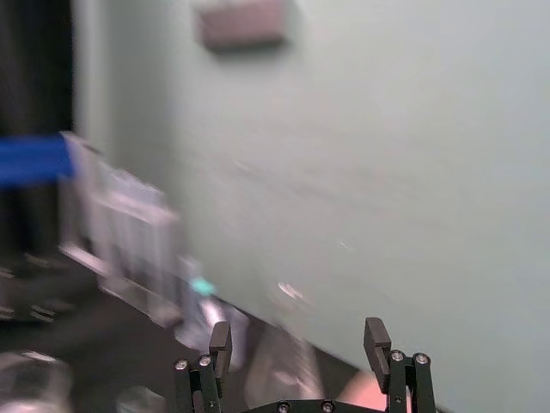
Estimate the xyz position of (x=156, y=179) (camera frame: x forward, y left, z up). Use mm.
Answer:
(1362, 490, 131)

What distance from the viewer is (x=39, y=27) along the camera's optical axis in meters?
0.895

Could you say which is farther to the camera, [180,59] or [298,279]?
[180,59]

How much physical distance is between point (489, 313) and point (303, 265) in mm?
432

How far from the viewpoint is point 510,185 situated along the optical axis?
54.9 cm

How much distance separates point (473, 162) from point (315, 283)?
1.546 feet

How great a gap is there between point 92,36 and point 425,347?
1.316m

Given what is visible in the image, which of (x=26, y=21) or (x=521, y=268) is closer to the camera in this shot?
(x=521, y=268)

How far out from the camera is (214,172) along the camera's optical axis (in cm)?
110.0

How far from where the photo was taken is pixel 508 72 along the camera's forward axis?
0.527m

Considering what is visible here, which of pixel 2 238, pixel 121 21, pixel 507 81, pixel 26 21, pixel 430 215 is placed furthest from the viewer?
pixel 121 21

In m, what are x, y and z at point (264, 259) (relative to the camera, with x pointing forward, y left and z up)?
(1.003, 0.041, -0.140)

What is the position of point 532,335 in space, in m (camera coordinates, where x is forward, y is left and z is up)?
(0.564, -0.428, -0.207)

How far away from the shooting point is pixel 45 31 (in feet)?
2.971

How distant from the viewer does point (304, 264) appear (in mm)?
896

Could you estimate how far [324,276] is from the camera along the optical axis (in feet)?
2.807

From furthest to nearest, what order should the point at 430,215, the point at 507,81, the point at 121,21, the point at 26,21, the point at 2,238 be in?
the point at 121,21 > the point at 2,238 > the point at 26,21 > the point at 430,215 > the point at 507,81

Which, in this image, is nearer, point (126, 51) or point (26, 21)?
point (26, 21)

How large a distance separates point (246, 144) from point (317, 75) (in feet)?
0.978

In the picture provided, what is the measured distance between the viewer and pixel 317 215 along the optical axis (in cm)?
83.7

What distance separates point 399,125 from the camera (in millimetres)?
659

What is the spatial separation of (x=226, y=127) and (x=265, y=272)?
450 millimetres

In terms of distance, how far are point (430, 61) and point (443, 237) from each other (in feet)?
1.060
